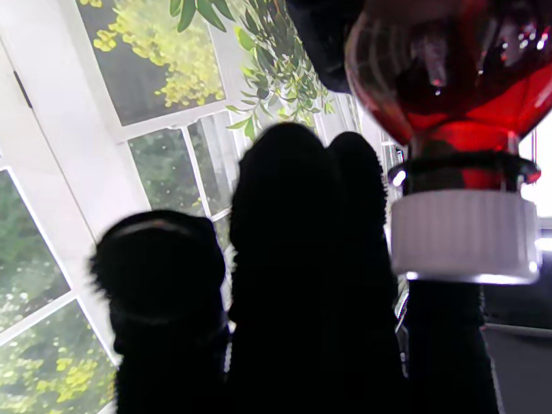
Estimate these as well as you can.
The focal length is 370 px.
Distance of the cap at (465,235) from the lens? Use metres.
Roughly 0.069 metres.
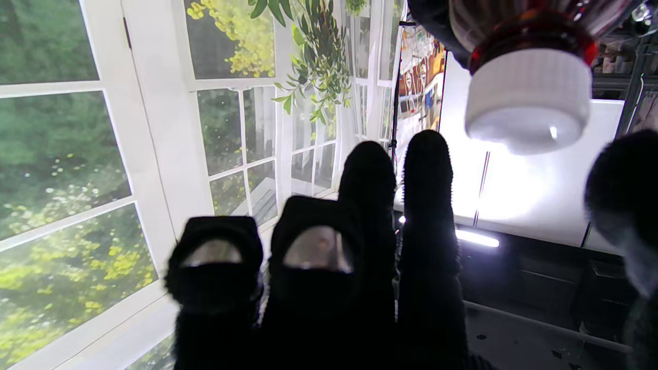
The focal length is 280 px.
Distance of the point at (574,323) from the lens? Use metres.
Roughly 2.685 metres.
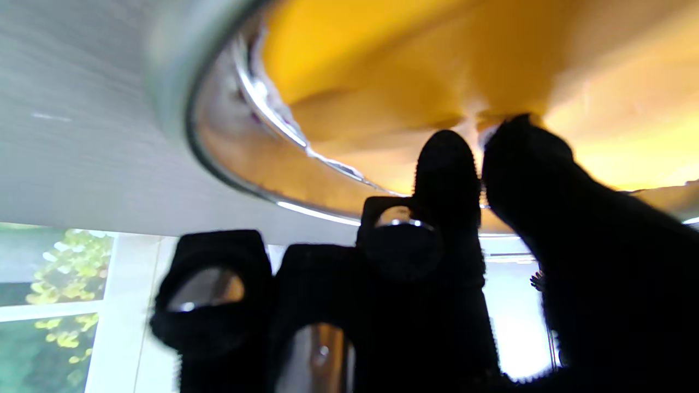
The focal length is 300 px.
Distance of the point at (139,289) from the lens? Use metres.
Roughly 0.340 metres.
